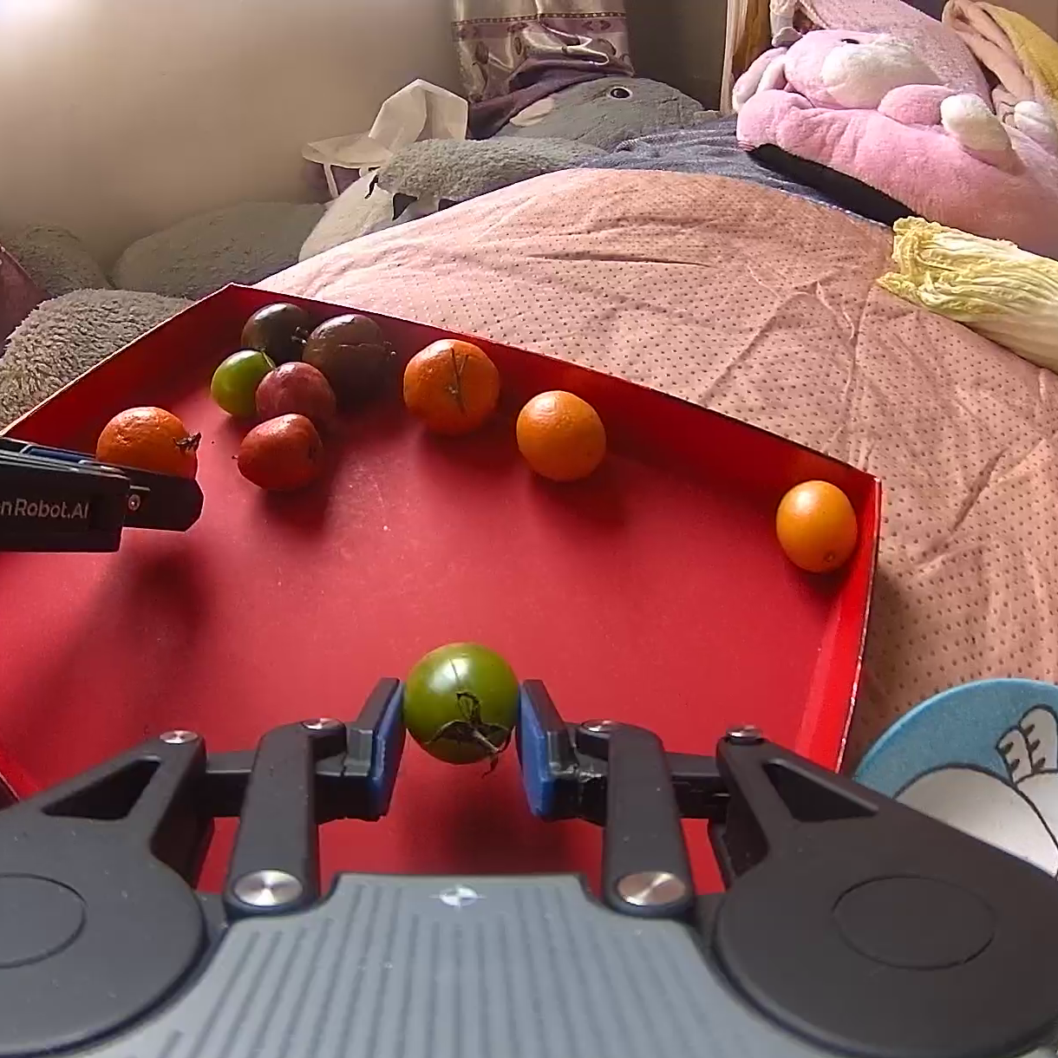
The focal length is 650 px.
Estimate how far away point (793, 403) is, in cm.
28.1
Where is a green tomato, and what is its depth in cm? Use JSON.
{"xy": [460, 702], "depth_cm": 13.2}
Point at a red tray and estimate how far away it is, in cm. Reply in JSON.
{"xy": [858, 606], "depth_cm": 17.4}
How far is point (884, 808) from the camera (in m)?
0.063
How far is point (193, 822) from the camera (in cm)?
7.7
